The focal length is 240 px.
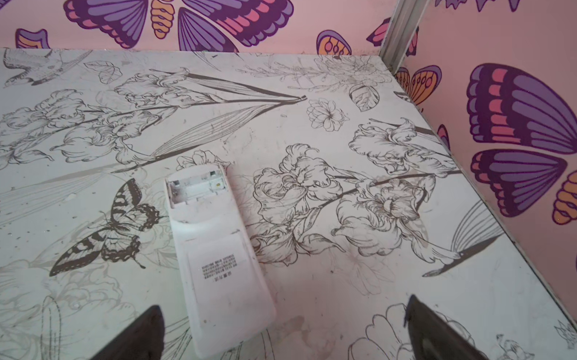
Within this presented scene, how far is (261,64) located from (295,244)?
11.48 inches

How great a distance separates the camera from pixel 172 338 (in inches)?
6.55

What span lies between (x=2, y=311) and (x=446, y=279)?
0.333 metres

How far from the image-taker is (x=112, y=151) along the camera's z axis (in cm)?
25.5

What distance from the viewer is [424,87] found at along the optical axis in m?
0.426

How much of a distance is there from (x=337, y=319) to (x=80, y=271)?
19.6 cm

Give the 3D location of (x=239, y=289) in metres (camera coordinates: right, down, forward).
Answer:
(-0.035, 0.072, 0.173)

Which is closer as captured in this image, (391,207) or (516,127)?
(391,207)

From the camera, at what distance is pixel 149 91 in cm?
32.3

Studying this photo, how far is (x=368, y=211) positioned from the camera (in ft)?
0.802

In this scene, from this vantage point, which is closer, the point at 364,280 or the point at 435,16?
the point at 364,280

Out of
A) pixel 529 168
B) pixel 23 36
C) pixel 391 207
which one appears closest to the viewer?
pixel 391 207

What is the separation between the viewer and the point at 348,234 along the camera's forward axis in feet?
0.746

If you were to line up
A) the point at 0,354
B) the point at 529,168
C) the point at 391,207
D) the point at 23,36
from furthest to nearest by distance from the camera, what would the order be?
the point at 23,36
the point at 529,168
the point at 391,207
the point at 0,354

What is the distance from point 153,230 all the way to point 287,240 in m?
0.115

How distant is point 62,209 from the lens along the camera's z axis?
0.212m

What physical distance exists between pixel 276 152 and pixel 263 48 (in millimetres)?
259

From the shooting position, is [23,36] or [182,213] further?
[23,36]

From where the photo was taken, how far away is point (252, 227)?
22.1 cm

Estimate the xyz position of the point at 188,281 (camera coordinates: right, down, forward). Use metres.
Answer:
(-0.071, 0.068, 0.174)

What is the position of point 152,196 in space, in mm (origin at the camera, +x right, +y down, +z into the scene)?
(-129, 14, 229)

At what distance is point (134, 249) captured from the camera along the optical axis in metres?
0.199

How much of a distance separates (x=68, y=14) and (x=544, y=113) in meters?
0.630
